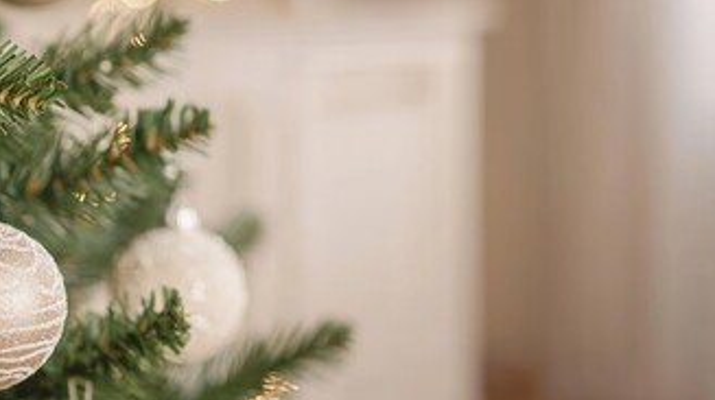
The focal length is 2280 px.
Camera distance of the surface at (x=134, y=134) in cm? Just the number.

92.2

Give me the range from the camera to the blurred background ornament seen at (x=189, y=278). (Unit: cm) Just the number.

105.5

Between the surface at (x=134, y=134) and the blurred background ornament seen at (x=189, y=278), what's the distance in cm? Just the number.

14.9

Camera-to-surface at (x=77, y=363) range in cm? Just the number.

92.1

Compute the norm of the vector from the surface at (x=77, y=363) to the surface at (x=160, y=245). (Unit: cm) Just the number.

15.6

Give me the depth of the surface at (x=160, y=245). (Unit: cm) Just the number.

106.7

Please tell me the depth of the surface at (x=81, y=73) as seen from the camera. (Unit: cm) Just the number.

97.3

